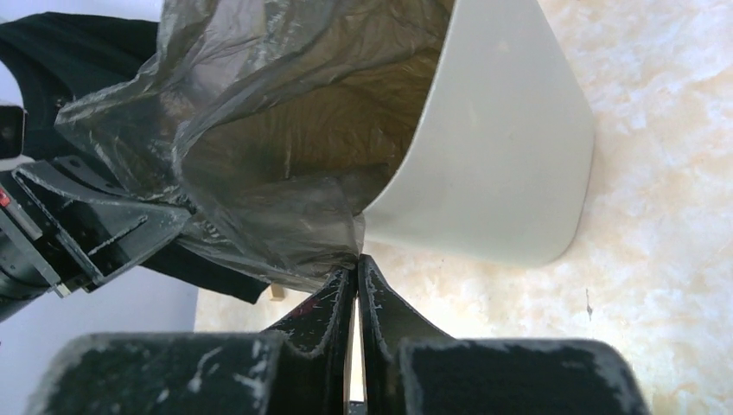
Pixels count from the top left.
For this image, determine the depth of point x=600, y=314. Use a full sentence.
By my estimate, point x=600, y=314 is 31.8cm from the camera.

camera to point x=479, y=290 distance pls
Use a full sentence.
Along the camera's viewing axis, point x=479, y=290 is 40.0cm out.

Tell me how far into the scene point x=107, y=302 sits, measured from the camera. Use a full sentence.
The distance from the camera to point x=107, y=302 is 79.7cm.

